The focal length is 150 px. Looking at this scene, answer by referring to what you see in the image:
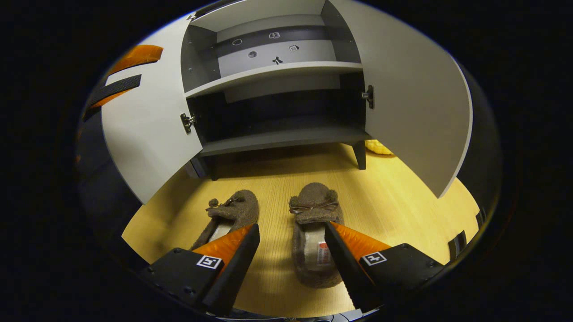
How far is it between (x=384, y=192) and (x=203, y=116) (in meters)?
0.556

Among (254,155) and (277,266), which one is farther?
(254,155)

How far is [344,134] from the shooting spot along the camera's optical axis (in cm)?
32.2

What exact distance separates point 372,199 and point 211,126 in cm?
51.8

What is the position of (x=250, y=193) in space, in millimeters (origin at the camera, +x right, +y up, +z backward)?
(-78, -69, -285)

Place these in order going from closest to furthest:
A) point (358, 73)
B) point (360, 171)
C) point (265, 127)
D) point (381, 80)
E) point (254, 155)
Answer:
point (381, 80) < point (358, 73) < point (360, 171) < point (265, 127) < point (254, 155)

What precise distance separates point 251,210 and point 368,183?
287mm

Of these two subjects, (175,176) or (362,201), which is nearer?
(362,201)

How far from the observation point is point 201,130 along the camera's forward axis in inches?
14.13

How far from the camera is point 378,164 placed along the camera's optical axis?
0.383 meters

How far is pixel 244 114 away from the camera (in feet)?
1.826

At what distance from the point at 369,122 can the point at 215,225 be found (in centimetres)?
40.8

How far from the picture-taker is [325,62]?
0.726 ft

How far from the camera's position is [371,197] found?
0.279 metres

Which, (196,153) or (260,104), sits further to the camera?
(260,104)

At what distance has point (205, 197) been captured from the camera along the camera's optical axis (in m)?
0.352

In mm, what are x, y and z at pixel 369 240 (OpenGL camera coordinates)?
(69, -73, -91)

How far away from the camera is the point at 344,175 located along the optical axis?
36.6 centimetres

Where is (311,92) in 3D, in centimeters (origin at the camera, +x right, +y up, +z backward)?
(9.7, 32.7, -49.8)

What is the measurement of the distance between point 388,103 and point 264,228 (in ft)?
1.174

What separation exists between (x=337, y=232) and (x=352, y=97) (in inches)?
16.76

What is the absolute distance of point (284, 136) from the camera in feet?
1.186

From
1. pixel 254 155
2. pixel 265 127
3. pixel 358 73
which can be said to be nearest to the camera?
pixel 358 73
